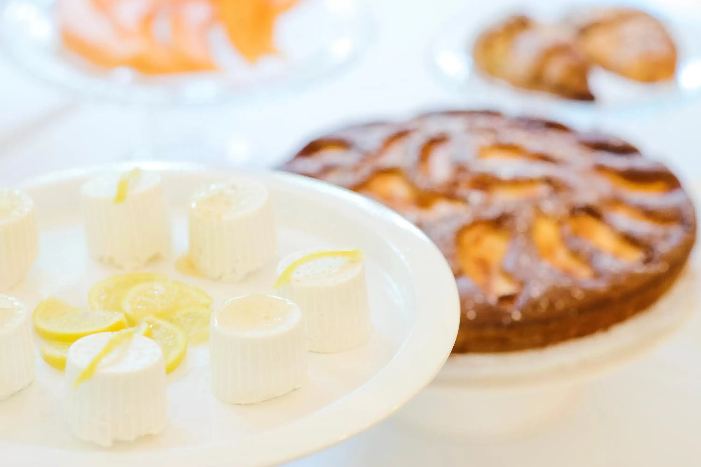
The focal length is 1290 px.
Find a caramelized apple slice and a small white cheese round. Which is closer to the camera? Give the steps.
Caramelized apple slice: pixel (512, 188), depth: about 87.2 cm
Small white cheese round: pixel (116, 390), depth: about 56.9 cm
Compare the depths: 56.9 < 87.2
Closer: small white cheese round
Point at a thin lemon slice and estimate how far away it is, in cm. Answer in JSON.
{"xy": [72, 321], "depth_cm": 61.8}
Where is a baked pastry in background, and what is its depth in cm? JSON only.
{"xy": [523, 218], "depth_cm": 83.9}
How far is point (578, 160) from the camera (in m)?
0.905
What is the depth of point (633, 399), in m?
0.842
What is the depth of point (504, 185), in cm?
87.2
